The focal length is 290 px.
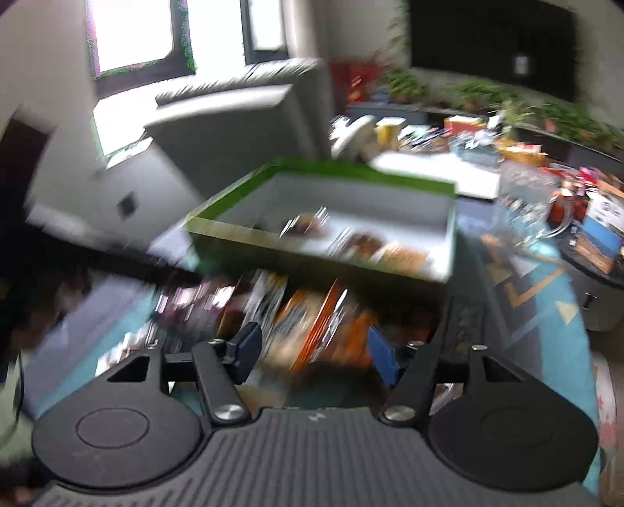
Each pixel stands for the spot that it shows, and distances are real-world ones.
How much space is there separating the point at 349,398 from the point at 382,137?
1000 millimetres

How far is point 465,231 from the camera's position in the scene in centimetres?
37.3

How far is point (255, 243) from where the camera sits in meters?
0.264

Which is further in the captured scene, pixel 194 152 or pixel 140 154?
pixel 140 154

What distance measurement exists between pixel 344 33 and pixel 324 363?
111.10 inches

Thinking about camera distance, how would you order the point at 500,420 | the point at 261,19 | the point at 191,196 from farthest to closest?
the point at 261,19 → the point at 191,196 → the point at 500,420

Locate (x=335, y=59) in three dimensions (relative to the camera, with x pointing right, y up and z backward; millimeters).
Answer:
(189, 1858, -2230)

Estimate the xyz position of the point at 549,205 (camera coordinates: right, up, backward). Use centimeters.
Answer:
(30.3, 7.0, -28.0)

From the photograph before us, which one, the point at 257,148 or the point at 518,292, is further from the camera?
the point at 257,148

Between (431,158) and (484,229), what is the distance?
668 mm

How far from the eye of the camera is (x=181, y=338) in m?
0.231

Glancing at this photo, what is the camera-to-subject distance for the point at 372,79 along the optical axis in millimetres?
2160

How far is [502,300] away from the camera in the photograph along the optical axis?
0.858 ft

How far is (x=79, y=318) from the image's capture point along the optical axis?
0.276 meters

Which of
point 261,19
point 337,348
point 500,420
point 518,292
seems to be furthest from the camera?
point 261,19

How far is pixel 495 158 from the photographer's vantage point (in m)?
0.826

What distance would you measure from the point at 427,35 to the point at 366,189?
2.428 m

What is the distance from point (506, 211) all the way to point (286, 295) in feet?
0.990

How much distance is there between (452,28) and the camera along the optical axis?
163.7cm

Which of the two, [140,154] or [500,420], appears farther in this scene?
[140,154]

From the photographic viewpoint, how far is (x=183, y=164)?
90.7 centimetres

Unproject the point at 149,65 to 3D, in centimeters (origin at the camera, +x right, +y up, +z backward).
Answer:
(-81.7, 95.8, -101.6)

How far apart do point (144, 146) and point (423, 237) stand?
127.5 cm
